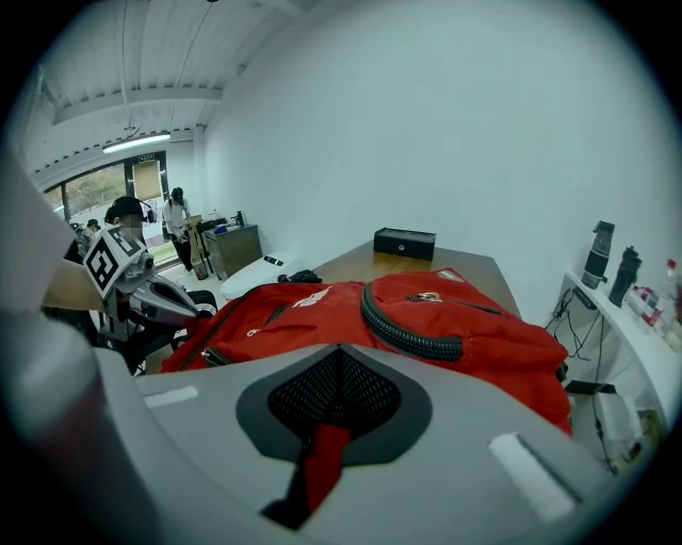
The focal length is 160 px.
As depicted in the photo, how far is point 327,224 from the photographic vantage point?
103.3cm

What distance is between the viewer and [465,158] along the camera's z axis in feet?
1.584

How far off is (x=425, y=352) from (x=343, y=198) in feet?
3.064

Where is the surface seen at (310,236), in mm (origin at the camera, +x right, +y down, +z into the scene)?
(-229, -241, 1171)

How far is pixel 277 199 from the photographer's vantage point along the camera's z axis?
49.46 inches

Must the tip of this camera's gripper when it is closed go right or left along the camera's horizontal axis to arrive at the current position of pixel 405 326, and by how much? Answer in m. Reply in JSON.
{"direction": "right", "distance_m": 0.048}

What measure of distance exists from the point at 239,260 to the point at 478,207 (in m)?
1.991

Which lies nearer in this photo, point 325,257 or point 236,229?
point 325,257

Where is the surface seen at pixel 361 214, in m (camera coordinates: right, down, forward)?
(0.113, -0.305, 0.866)

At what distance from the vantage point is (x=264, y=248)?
1683mm

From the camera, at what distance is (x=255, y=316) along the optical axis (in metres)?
0.294

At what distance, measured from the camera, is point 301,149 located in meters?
0.929

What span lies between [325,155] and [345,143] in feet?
0.512

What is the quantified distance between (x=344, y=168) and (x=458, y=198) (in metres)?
0.600

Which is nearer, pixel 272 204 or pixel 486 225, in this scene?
pixel 486 225

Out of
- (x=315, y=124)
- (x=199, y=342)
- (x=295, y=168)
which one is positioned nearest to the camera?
(x=199, y=342)

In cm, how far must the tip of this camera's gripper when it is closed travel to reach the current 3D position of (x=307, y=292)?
25.7

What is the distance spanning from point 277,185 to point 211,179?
2216mm

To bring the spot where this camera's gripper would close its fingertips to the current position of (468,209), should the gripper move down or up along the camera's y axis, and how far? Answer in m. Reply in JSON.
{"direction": "up", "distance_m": 0.307}

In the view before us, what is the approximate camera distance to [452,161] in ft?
1.699

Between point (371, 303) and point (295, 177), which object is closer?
point (371, 303)

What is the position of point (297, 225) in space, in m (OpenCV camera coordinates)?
(-0.342, -0.347, 1.217)

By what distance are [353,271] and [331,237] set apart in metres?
0.587

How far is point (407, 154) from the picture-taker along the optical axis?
2.007 ft

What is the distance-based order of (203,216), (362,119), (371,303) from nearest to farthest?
(371,303) → (362,119) → (203,216)

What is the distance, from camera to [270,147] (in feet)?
3.566

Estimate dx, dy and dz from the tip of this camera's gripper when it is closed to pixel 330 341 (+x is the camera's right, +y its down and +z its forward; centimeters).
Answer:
(-0.2, 0.5, 1.8)
